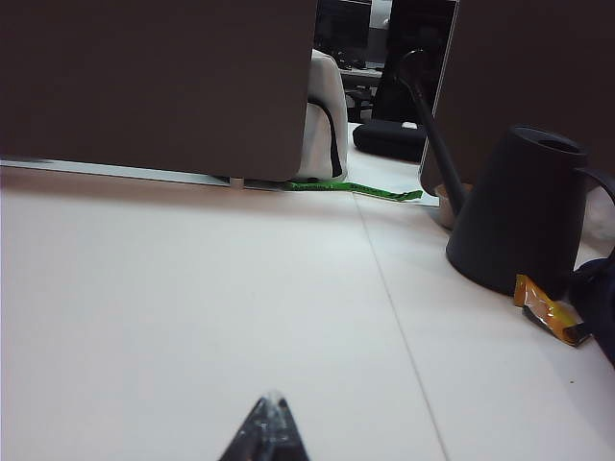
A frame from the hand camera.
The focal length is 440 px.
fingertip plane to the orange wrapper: 28.7 cm
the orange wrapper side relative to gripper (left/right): right
